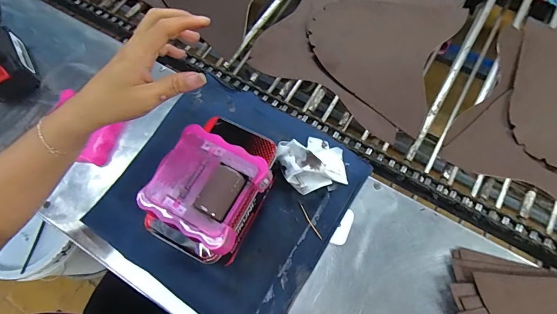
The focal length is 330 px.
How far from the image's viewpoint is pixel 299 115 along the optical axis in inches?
21.45

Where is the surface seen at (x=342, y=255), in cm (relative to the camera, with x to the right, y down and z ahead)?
(8.5, 13.1, 44.4)

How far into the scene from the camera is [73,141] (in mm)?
326

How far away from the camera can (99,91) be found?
1.006 feet

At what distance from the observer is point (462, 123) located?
51.6 centimetres

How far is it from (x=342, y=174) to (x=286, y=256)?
0.453ft

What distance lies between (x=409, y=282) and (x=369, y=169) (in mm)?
161

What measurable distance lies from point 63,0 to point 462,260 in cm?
83.2

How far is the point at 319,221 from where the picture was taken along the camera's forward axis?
0.458m

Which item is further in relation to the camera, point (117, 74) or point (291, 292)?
point (291, 292)

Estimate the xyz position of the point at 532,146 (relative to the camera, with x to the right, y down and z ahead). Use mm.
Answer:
(382, -15, 499)

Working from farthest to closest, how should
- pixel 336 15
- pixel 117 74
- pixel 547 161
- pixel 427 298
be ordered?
1. pixel 336 15
2. pixel 547 161
3. pixel 427 298
4. pixel 117 74

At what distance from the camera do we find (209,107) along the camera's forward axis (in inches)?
20.24

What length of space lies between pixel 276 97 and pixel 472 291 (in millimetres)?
385

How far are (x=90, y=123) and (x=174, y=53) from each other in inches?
4.86

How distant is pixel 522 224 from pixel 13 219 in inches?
24.96

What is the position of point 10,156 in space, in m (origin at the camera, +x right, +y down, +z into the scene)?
(-0.273, 0.000, 0.338)

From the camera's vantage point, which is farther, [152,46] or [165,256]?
[165,256]

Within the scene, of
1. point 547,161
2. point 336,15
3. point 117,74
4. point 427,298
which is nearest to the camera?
point 117,74

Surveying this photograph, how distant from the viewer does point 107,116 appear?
31.6 centimetres

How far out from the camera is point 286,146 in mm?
459

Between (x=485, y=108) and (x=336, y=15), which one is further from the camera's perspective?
(x=336, y=15)

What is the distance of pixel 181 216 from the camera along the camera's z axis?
1.115 ft
